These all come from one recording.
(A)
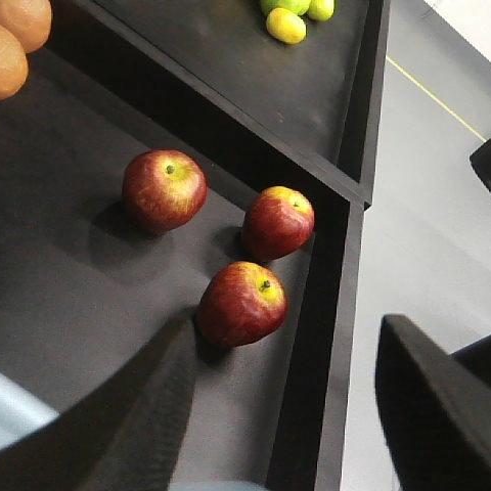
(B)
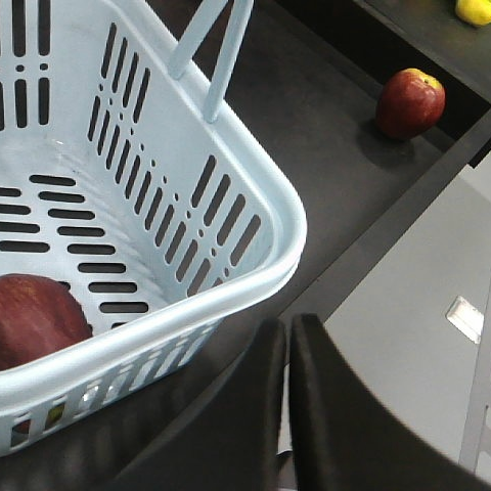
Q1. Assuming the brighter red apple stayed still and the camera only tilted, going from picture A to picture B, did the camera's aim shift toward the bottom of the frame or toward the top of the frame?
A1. Toward the bottom of the frame

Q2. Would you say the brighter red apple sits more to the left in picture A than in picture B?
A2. Yes

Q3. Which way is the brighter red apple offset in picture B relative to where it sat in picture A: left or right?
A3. Right

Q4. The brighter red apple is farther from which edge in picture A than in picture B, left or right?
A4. Right

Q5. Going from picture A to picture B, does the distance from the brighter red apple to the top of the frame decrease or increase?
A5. Decrease

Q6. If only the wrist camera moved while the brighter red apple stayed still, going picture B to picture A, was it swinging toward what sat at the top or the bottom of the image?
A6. The top

